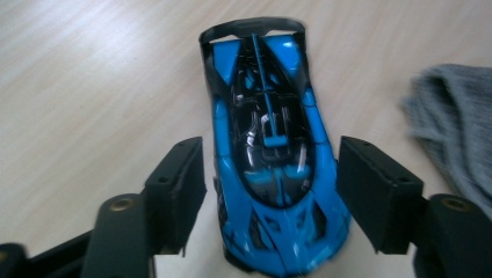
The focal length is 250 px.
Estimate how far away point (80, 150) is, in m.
0.162
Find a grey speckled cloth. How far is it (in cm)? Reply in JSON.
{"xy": [448, 105], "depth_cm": 15.6}
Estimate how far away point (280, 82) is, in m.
0.150
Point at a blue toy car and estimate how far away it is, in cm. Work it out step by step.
Pixel: (284, 216)
Endpoints: (216, 157), (327, 136)
Apparent size = √((327 − 216)² + (157 − 136)²) = 113 px
Actual size ≈ 6.2 cm
Distance from the camera = focal length × actual size ÷ apparent size = 250 × 6.2 ÷ 113 = 13.7 cm
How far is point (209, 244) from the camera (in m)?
0.139
